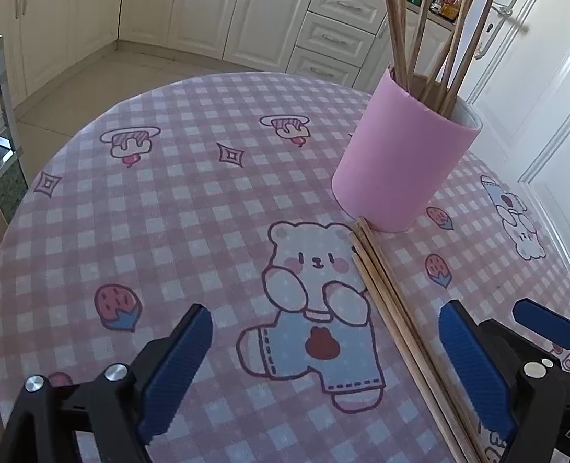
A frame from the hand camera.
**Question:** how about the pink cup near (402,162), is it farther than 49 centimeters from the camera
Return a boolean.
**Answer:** False

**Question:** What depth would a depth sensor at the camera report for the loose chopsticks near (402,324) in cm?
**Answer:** 18.9 centimeters

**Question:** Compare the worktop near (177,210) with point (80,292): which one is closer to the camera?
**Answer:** Point (80,292)

